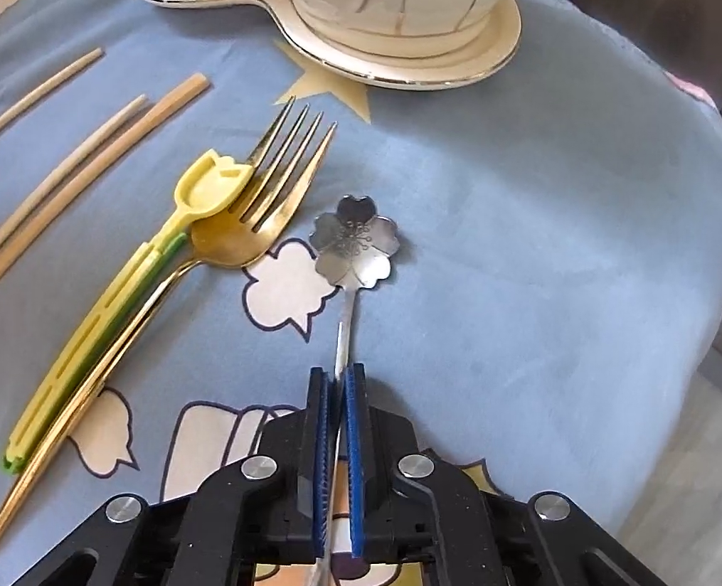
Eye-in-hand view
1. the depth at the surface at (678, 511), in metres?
It's roughly 0.126 m from the lens.
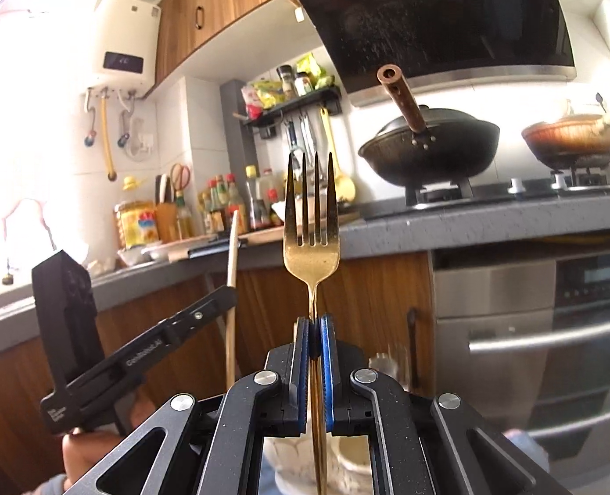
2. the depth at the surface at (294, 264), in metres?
It's roughly 0.149 m from the lens.
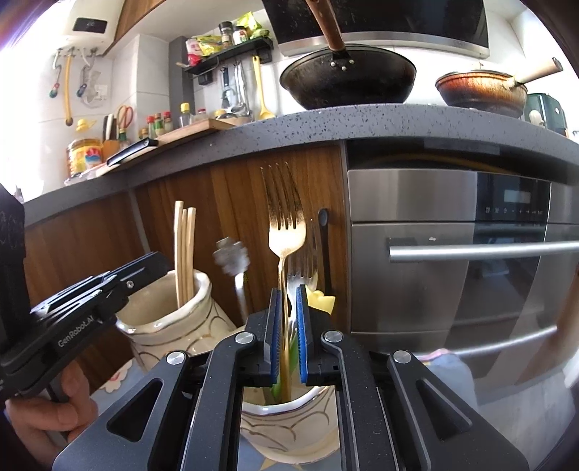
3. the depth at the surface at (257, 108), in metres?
It's roughly 0.799 m from the lens.
